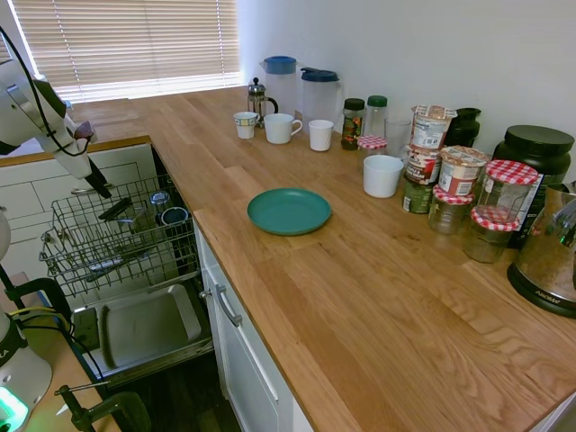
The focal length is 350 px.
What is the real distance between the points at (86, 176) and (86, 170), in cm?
5.6
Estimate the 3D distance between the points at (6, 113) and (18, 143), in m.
0.062
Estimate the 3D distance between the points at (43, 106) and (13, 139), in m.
0.086
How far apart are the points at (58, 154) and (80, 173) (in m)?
0.058
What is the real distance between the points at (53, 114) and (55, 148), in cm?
9.5
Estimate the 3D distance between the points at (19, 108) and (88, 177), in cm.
23.0
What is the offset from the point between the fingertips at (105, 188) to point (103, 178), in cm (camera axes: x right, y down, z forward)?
-1.5, -3.0, 2.0
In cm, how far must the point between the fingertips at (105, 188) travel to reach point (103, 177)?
4.0
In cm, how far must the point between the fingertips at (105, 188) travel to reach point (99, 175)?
4.4
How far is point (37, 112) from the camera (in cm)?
69.0
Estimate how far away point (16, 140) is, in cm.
69.4
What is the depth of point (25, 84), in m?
0.688
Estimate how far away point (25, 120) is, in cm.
68.4
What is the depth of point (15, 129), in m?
0.680
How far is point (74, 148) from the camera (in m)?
0.796
